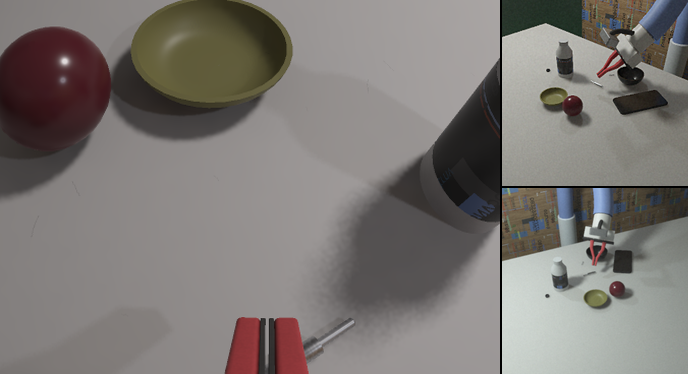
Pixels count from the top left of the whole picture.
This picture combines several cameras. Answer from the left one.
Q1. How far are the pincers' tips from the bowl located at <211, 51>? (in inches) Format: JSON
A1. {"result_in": 6}

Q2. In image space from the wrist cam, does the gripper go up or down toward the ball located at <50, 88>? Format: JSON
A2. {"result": "up"}

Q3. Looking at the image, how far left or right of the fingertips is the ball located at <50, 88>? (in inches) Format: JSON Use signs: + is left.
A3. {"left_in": 3}

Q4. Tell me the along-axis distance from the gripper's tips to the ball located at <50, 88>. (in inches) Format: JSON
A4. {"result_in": 2}

